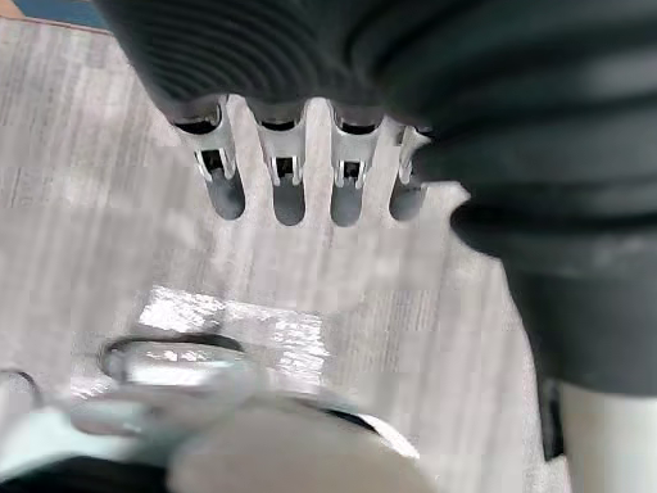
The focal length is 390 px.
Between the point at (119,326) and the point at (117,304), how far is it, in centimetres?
I get 3.0 centimetres.

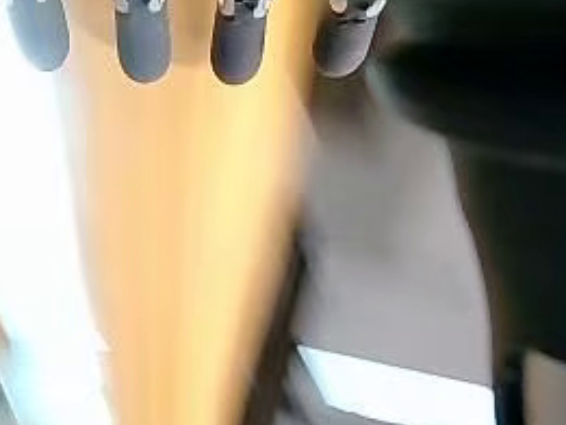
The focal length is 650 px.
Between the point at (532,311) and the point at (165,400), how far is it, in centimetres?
I get 26.6 centimetres.

